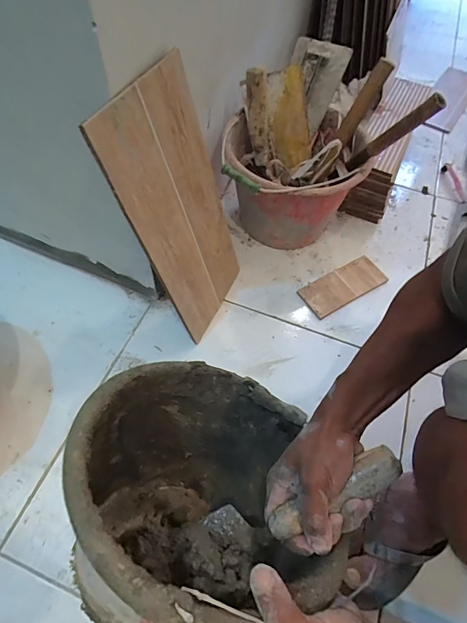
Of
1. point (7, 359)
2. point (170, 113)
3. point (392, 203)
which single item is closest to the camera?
point (170, 113)

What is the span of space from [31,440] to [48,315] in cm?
23.3

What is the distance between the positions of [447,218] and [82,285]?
0.852 m

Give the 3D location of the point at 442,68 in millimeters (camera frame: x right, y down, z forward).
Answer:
(755, -877, 1301)

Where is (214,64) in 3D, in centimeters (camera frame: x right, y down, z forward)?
(-3.1, -40.9, 59.6)

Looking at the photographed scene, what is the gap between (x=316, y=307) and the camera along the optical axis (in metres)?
0.712

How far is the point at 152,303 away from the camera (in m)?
0.702

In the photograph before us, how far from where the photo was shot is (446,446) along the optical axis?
0.785 feet

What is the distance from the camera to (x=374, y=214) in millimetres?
830

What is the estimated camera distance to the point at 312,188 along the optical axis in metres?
0.592

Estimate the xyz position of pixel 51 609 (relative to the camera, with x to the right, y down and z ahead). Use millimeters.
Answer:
(-232, 379, 458)

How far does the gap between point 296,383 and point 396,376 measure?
0.271 m

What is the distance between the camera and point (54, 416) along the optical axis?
1.941ft

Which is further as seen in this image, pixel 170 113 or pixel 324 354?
pixel 324 354

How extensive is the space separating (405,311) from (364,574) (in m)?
0.344

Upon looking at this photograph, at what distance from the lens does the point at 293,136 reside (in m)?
0.716

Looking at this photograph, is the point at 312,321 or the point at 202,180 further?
the point at 312,321

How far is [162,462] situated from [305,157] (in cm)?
61.5

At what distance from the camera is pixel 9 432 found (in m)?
0.576

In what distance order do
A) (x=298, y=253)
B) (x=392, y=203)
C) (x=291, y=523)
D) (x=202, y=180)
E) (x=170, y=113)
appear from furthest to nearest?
(x=392, y=203) → (x=298, y=253) → (x=202, y=180) → (x=170, y=113) → (x=291, y=523)

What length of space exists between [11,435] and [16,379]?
0.095m

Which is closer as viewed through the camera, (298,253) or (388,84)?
(298,253)

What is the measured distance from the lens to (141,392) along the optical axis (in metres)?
0.417
